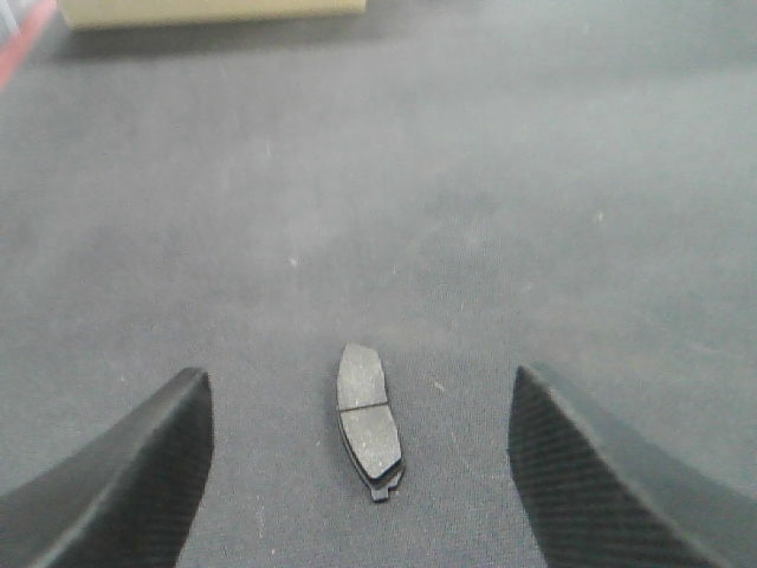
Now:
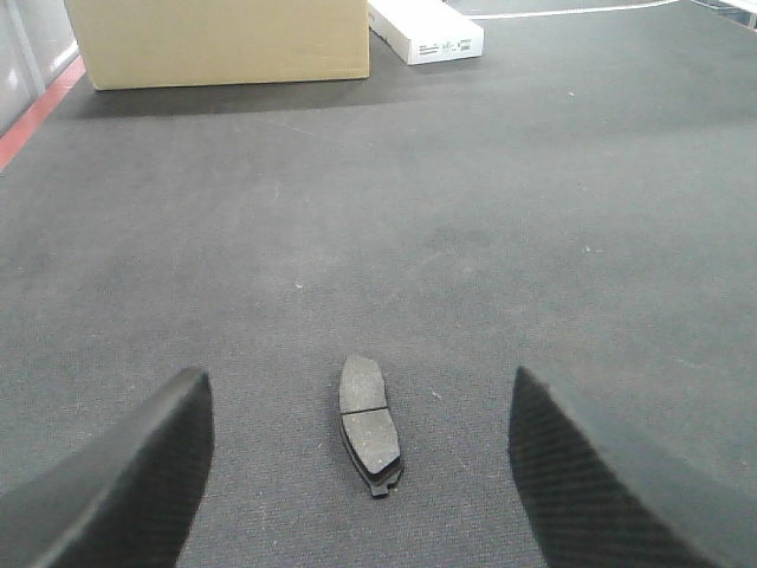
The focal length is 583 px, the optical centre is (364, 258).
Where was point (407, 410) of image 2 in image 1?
[409, 403]
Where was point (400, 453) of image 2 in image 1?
[401, 454]
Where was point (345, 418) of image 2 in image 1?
[344, 416]
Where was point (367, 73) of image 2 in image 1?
[363, 5]
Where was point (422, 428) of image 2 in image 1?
[424, 424]
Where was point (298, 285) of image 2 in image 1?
[293, 261]
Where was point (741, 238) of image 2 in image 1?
out of view
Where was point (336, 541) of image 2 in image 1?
[336, 550]
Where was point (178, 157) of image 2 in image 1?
[161, 109]
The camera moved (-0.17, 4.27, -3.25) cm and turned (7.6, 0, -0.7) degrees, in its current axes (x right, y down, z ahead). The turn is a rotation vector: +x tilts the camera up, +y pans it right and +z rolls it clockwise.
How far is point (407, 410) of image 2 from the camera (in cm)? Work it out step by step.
Match in image 1: (409, 403)
Lens distortion: small
With the camera's turn undone = (409, 403) rotated by (-7.6, 0, 0.7) degrees = (409, 489)
Parallax in y = 489 - 410 = 79 px
Pixels from centre = 489 - 258 = 231 px
Depth = (focal length * move down - pixels from centre * move ahead) / parallax = (583 * 4.27 - 231 * (-3.25)) / 79 = (2489.41 - (-750.75)) / 79 = 3240.16 / 79 = 41.0 cm
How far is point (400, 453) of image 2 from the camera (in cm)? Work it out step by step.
Match in image 1: (401, 454)
Lens distortion: small
With the camera's turn undone = (401, 454) rotated by (-7.6, 0, 0.7) degrees = (400, 545)
Parallax in y = 545 - 453 = 92 px
Pixels from centre = 545 - 258 = 287 px
Depth = (focal length * move down - pixels from centre * move ahead) / parallax = (583 * 4.27 - 287 * (-3.25)) / 92 = (2489.41 - (-932.75)) / 92 = 3422.16 / 92 = 37.2 cm
